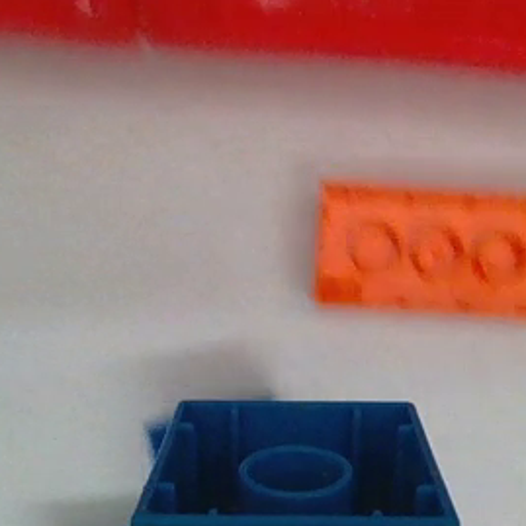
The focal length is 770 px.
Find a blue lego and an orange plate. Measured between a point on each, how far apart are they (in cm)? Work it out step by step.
Blue lego: at (294, 525), depth ~ 7.1 cm
Orange plate: at (397, 249), depth ~ 19.8 cm
Offset across the image ~ 4.5 cm
Depth offset = 19.8 - 7.1 = 12.7 cm
Straight-line distance = sqrt(offset across the image**2 + depth offset**2) = sqrt(4.5**2 + 12.7**2) = 13.5 cm
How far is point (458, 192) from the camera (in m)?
0.194
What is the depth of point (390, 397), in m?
0.206
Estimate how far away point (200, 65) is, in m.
0.209
